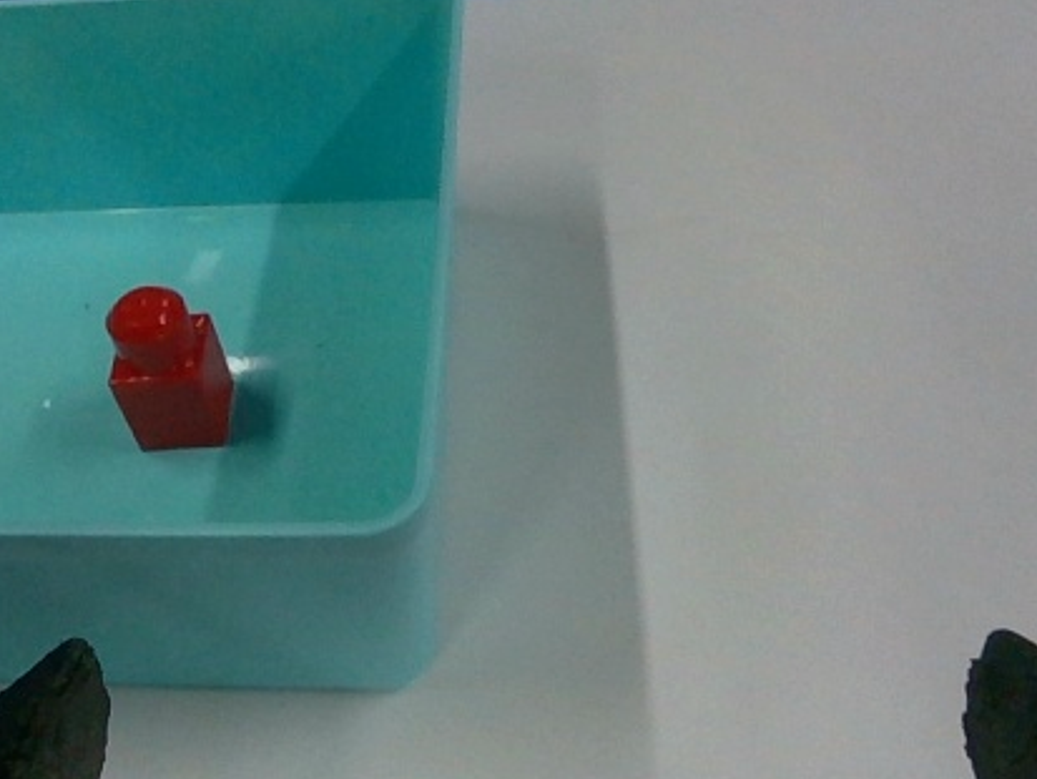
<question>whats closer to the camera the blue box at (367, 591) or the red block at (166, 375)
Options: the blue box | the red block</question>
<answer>the blue box</answer>
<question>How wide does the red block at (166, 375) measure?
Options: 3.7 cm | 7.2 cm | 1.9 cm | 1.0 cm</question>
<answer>3.7 cm</answer>
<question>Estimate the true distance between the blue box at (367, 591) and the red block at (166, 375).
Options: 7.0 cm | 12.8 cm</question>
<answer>12.8 cm</answer>
